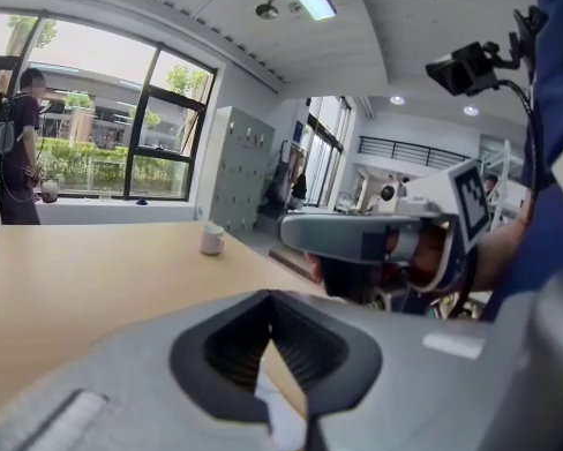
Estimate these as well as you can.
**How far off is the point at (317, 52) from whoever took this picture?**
5 ft

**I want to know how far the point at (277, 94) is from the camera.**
9 ft

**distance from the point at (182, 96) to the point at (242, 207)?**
6 ft

